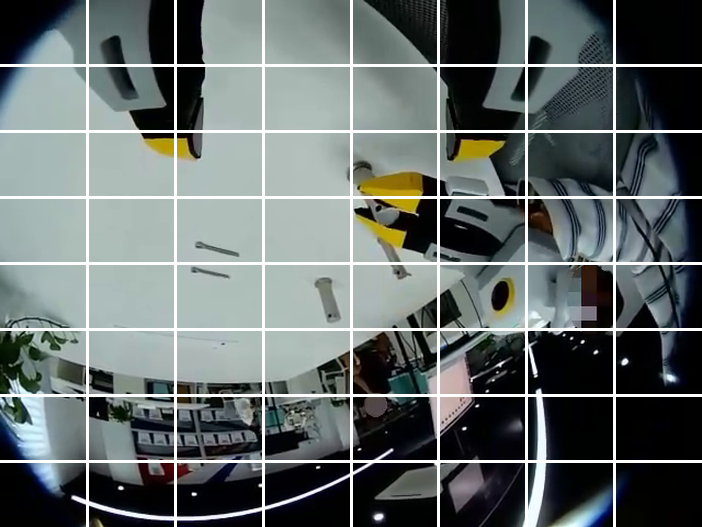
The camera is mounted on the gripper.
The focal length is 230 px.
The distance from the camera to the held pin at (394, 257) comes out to 28.1 centimetres.
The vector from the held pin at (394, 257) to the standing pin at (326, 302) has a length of 11.7 centimetres.
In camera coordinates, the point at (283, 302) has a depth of 37.4 centimetres.
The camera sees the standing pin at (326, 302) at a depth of 32.7 centimetres.
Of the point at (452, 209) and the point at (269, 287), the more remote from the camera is the point at (269, 287).
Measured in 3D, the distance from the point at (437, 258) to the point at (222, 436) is 540.5 centimetres.
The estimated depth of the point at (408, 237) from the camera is 18.7 centimetres.
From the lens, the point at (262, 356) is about 60.3 centimetres away.
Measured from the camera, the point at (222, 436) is 330.6 centimetres away.
